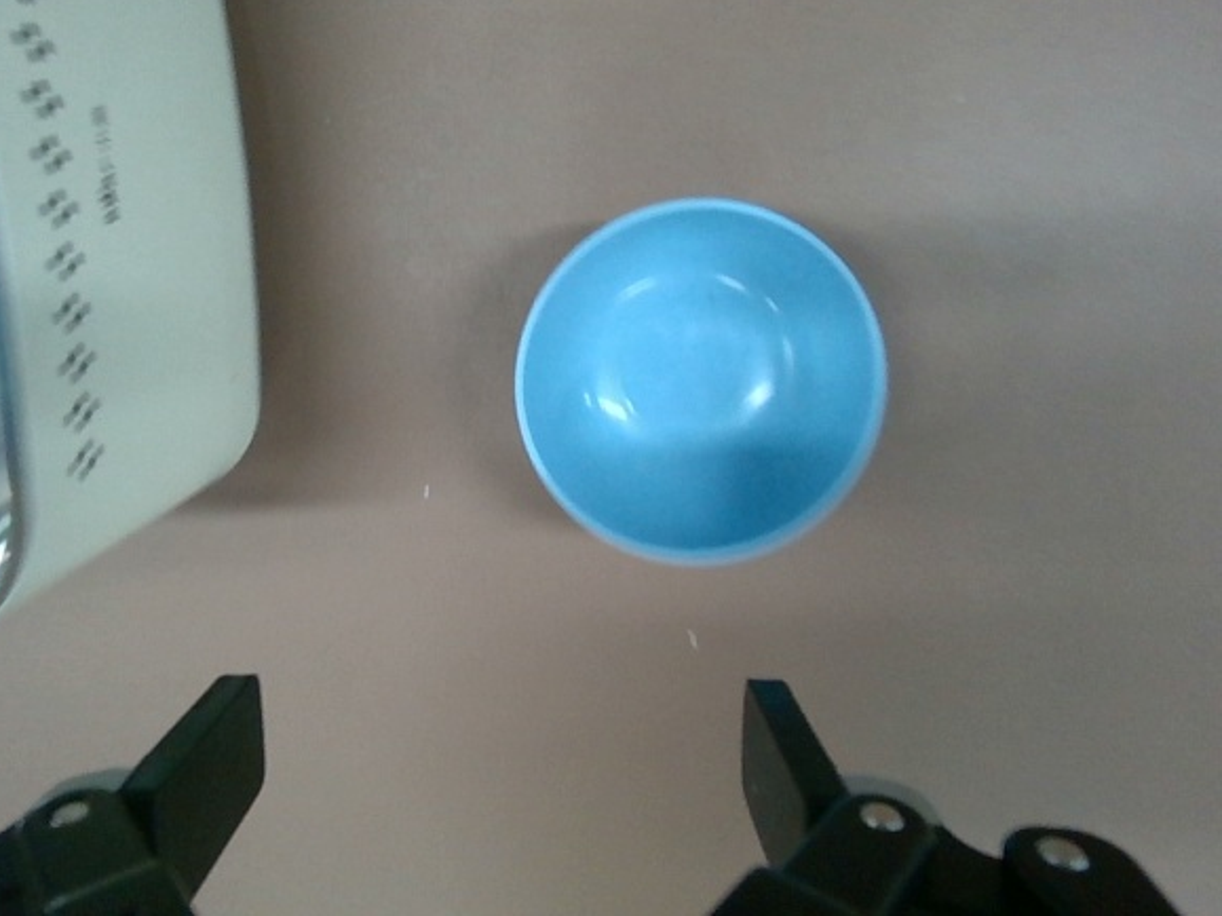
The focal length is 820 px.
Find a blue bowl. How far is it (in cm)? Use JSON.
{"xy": [699, 383], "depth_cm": 33.8}
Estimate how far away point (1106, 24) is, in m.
0.315
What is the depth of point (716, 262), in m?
0.318
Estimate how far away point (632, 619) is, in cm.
37.4
